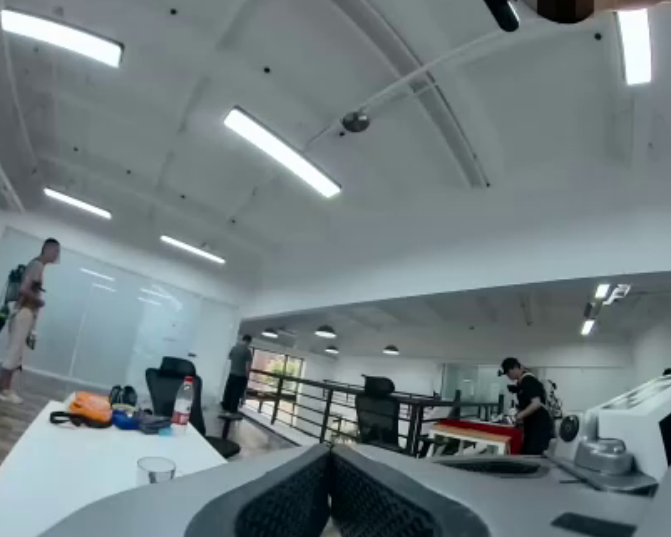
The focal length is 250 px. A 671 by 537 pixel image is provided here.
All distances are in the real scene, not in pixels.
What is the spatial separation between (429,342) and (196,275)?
17.875ft

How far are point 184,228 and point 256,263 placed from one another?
1.877m

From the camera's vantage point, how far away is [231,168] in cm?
377.5

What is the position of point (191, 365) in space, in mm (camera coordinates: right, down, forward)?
(-1290, 822, 1936)

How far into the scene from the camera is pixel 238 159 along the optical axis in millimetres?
3604

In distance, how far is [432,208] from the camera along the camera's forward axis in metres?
3.161

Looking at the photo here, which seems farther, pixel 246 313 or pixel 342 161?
pixel 246 313

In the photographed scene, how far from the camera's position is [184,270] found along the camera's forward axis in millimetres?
5288

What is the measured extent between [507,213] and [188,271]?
5.958 m

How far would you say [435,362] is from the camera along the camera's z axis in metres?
4.671

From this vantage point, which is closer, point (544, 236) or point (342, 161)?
point (544, 236)

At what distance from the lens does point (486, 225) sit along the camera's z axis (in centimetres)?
256.7

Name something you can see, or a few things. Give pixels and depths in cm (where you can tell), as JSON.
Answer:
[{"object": "cup", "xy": [154, 469], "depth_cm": 32.4}, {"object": "table", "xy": [40, 480]}]

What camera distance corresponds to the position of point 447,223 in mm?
2911

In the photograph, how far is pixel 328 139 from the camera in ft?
9.831

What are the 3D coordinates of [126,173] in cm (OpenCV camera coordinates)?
(-384.8, -197.3, 393.0)

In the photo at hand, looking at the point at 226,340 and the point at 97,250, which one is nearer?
the point at 97,250

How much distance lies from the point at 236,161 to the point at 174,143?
992 mm
